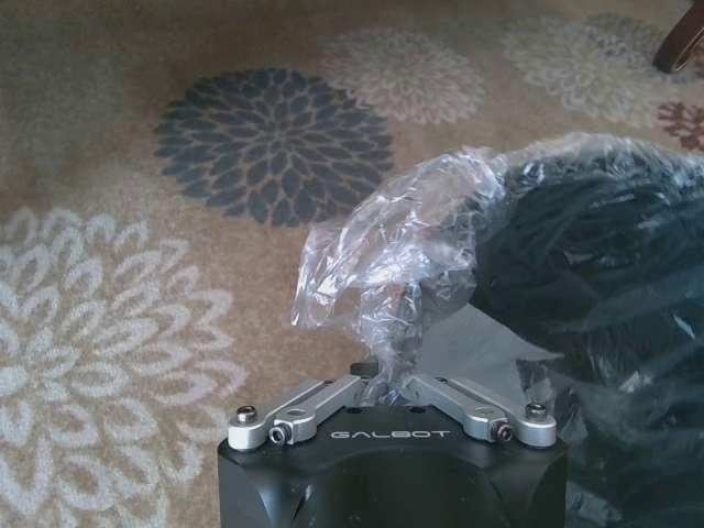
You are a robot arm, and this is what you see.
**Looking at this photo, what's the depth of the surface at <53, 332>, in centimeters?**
46.2 cm

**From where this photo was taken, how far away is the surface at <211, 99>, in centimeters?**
72.0 cm

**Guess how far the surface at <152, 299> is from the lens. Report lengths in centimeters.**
50.3 cm

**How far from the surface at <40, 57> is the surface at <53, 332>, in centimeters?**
51.5 cm

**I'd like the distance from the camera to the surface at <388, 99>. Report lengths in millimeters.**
809 mm

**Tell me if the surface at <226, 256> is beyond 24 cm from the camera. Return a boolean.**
true

